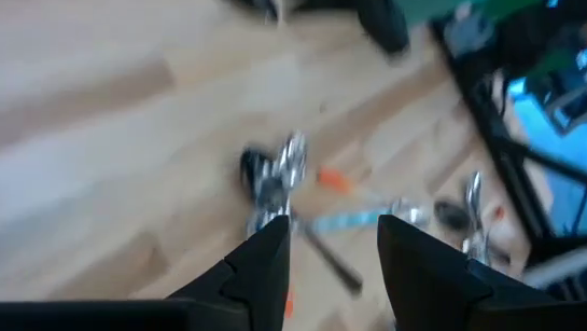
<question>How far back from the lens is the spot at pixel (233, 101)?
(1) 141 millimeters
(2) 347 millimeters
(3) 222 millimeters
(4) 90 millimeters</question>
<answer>2</answer>
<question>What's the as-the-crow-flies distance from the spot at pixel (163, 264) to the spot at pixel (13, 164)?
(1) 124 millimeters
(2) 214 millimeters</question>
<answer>1</answer>
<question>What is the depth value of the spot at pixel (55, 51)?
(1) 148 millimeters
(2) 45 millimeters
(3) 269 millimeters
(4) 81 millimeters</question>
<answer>3</answer>
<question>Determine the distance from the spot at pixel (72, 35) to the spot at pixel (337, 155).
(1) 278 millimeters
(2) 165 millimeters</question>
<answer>1</answer>
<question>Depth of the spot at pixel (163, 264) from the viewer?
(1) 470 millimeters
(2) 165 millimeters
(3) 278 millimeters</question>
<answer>3</answer>
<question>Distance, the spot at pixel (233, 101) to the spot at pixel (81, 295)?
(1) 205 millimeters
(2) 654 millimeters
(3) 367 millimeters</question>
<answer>1</answer>
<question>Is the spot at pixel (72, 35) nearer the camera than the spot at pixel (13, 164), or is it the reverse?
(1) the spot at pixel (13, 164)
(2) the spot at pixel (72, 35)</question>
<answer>1</answer>
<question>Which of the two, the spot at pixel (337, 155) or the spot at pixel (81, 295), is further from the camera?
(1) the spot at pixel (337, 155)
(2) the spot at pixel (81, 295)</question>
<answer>1</answer>
